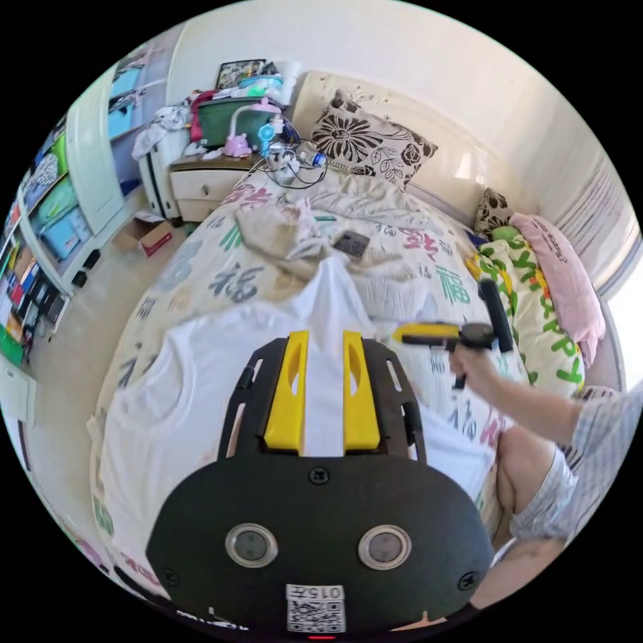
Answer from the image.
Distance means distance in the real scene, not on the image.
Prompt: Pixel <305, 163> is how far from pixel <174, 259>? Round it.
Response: Close to 0.75 meters.

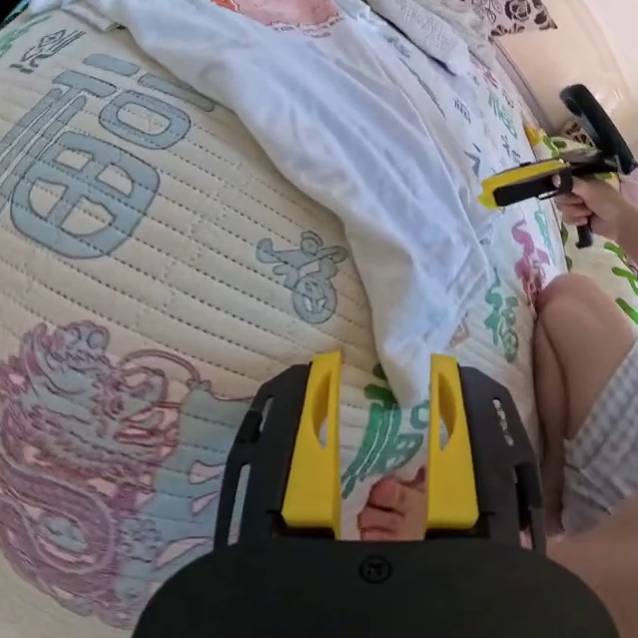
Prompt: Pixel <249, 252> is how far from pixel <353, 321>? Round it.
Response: Close to 0.09 meters.

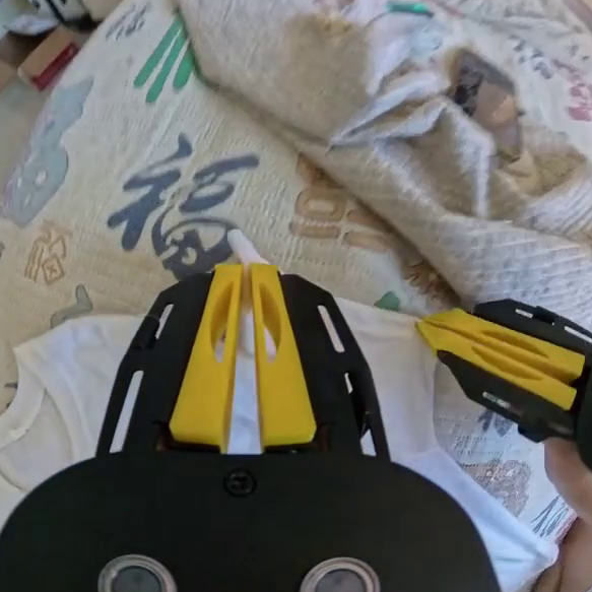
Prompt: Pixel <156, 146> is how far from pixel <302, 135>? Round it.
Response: Close to 0.13 meters.

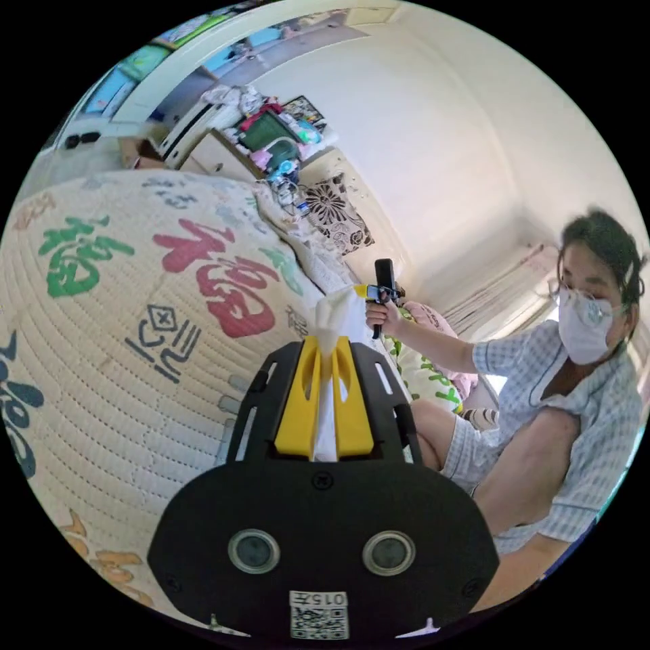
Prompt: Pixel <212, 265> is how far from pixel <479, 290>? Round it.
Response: Close to 2.59 meters.

